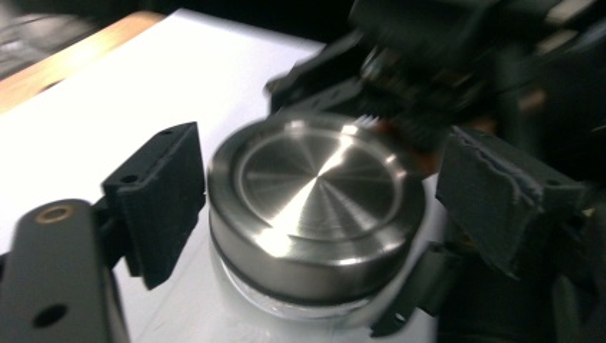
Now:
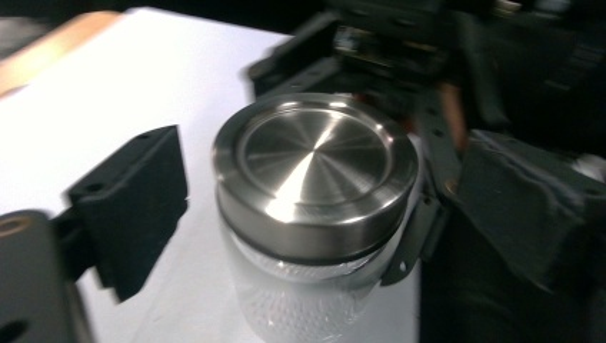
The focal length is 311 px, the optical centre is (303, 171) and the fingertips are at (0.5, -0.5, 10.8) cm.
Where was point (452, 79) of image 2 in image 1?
[487, 112]
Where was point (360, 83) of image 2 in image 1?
[383, 109]
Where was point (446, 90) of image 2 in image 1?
[478, 123]
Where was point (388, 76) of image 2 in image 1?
[413, 104]
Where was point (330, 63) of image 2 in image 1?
[354, 85]
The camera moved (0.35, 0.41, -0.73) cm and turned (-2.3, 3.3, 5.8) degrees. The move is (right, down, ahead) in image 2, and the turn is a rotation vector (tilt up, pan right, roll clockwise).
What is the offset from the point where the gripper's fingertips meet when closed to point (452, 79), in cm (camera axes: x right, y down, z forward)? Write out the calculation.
Same point in image 1: (487, 112)
Lens distortion: small, but the shift is too small to rely on once the turn is undone
Depth by eye ≈ 14.9 cm
Right of the camera = (x - centre x) · depth / focal length = (452 - 303) · 14.9 / 311 = 7.1 cm
Down from the camera = (y - centre y) · depth / focal length = (79 - 171) · 14.9 / 311 = -4.4 cm
From the fingertips = (right, down, depth) - fingertips = (7.1, -4.4, 14.9) - (0.5, -0.5, 10.8) = (6.6, -3.9, 4.1) cm
Between the fingers? no
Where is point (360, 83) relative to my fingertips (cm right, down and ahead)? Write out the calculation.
Same point in image 1: (383, 109)
Lens distortion: small
Corrected for the turn = (383, 109) rotated by (2.3, -3.3, -5.8) degrees = (358, 90)
Shift in y = 90 - 83 = 7 px, too small to triangulate
Depth by eye ≈ 15.1 cm
Right of the camera = (x - centre x) · depth / focal length = (360 - 303) · 15.1 / 311 = 2.8 cm
Down from the camera = (y - centre y) · depth / focal length = (83 - 171) · 15.1 / 311 = -4.3 cm
From the fingertips = (right, down, depth) - fingertips = (2.8, -4.3, 15.1) - (0.5, -0.5, 10.8) = (2.3, -3.8, 4.3) cm
Between the fingers? no
